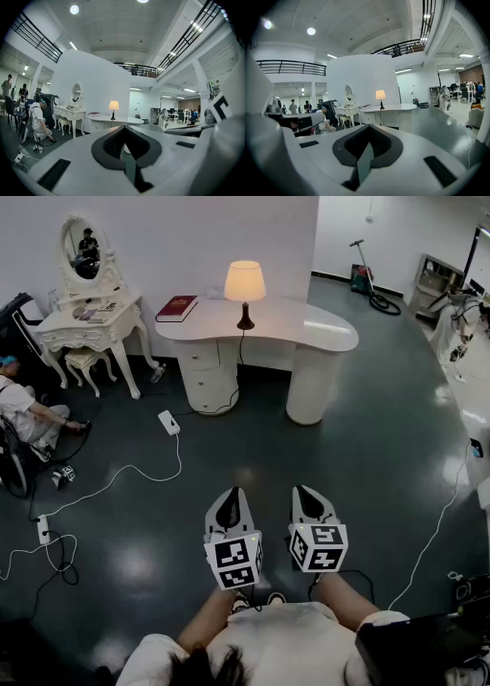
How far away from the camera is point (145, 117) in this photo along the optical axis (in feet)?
13.379

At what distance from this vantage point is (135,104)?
4190mm

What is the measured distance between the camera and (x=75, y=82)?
1.624 meters

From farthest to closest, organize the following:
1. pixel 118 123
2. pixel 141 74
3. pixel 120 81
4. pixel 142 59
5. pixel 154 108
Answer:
pixel 142 59
pixel 154 108
pixel 141 74
pixel 120 81
pixel 118 123

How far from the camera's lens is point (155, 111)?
4.001 meters

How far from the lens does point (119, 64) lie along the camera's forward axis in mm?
3783

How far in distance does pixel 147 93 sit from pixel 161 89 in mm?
1335

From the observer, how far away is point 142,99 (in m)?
4.227

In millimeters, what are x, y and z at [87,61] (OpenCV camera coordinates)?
(-1311, -1307, 1718)

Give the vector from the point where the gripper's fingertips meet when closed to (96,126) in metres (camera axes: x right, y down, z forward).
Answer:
(-0.506, 0.505, 0.862)

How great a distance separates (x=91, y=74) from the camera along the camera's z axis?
1.655 metres

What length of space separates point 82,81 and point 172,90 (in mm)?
5810

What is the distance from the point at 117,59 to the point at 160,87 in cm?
502.1

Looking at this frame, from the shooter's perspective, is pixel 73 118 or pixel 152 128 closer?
pixel 73 118

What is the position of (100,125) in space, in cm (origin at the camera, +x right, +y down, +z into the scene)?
(-42.2, 54.2, 100.3)

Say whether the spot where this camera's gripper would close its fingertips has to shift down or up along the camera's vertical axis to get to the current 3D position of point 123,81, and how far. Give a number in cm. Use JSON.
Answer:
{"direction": "up", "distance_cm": 51.9}

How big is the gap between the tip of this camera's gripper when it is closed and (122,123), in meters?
0.980

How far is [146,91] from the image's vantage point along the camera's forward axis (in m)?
4.300

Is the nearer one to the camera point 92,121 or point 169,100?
point 92,121

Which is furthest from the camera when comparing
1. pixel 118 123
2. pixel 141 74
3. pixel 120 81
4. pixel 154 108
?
pixel 154 108

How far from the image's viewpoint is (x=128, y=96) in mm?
1581

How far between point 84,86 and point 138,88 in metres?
3.324

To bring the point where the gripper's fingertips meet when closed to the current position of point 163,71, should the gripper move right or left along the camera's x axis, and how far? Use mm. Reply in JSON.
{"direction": "right", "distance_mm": 1983}

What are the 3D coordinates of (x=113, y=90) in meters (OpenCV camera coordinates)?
(-0.275, -0.184, 1.593)

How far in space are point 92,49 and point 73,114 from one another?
6244mm

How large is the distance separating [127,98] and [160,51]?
14.275ft
